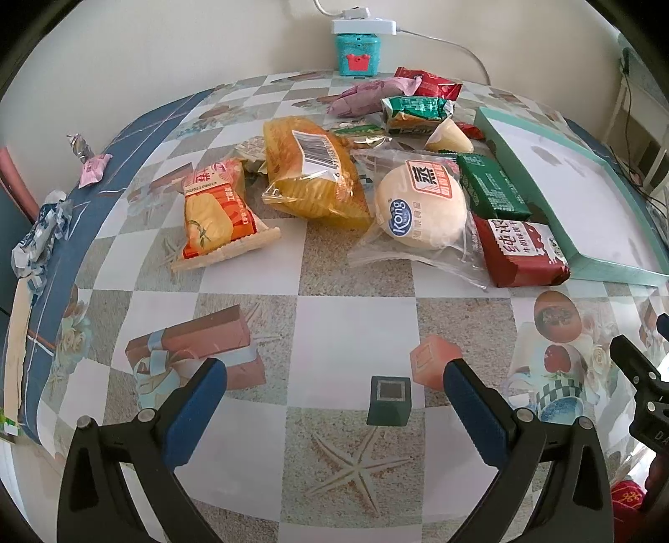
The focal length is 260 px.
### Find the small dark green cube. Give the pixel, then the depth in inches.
(388, 398), 4.2 in

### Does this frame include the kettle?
No.

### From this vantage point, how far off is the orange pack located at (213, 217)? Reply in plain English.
5.0 in or so.

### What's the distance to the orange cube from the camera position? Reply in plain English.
Looks like 4.5 in.

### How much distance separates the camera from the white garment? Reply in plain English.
The camera can't see the white garment from here.

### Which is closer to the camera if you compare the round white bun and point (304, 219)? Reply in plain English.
The round white bun, by the look of it.

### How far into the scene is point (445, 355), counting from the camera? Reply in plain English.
Roughly 4.5 in.

